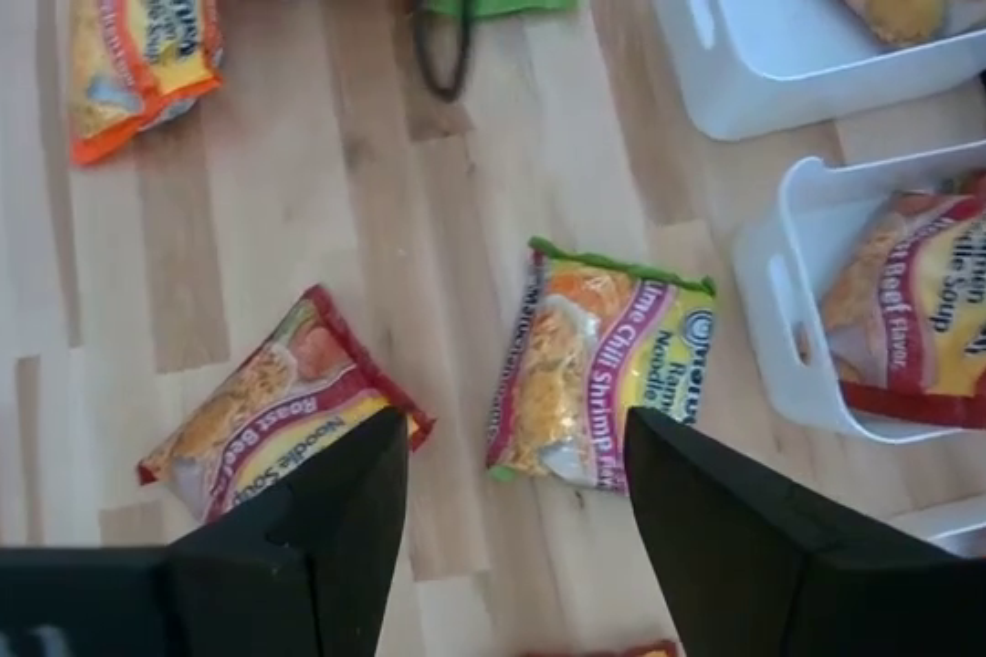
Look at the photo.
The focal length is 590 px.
| lateral correction for the green-trimmed packet @ column 594, row 367 | right |
| fingertips to the green-trimmed packet @ column 594, row 367 along approach axis | 196mm |
